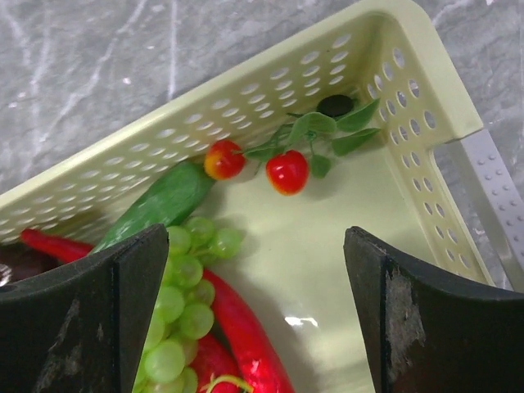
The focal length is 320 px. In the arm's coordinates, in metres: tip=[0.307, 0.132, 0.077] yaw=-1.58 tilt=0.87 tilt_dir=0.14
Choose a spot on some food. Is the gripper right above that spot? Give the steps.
Food: pixel (224, 161)
Spot straight below the gripper: (279, 217)
Gap right in the picture ≈ -0.030 m
Gap up in the picture ≈ 0.035 m
Picture right, in the arm's axes = (cos(yaw), sin(yaw)) = (cos(-1.58), sin(-1.58)) = (-0.009, -1.000)
Picture up, in the arm's axes = (-sin(yaw), cos(yaw)) = (1.000, -0.009)
Move = gap right * picture right + gap up * picture up = -0.030 * (-0.009, -1.000) + 0.035 * (1.000, -0.009) = (0.035, 0.030) m
New position = tip + move = (0.307, 0.132) + (0.035, 0.030) = (0.342, 0.162) m
Distance to move = sqrt(0.035^2 + 0.030^2) = 0.046 m
Lined up (within 0.02 m)? 0.046 >= 0.02, so no
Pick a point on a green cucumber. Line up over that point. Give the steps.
Green cucumber: pixel (173, 196)
Spot straight below the gripper: (279, 217)
Gap right in the picture ≈ -0.059 m
Gap up in the picture ≈ 0.013 m
Picture right, in the arm's axes = (cos(yaw), sin(yaw)) = (cos(-1.58), sin(-1.58)) = (-0.009, -1.000)
Picture up, in the arm's axes = (-sin(yaw), cos(yaw)) = (1.000, -0.009)
Move = gap right * picture right + gap up * picture up = -0.059 * (-0.009, -1.000) + 0.013 * (1.000, -0.009) = (0.014, 0.059) m
New position = tip + move = (0.307, 0.132) + (0.014, 0.059) = (0.321, 0.191) m
Distance to move = sqrt(0.014^2 + 0.059^2) = 0.061 m
Lined up already (within 0.02 m)? 0.061 >= 0.02, so no
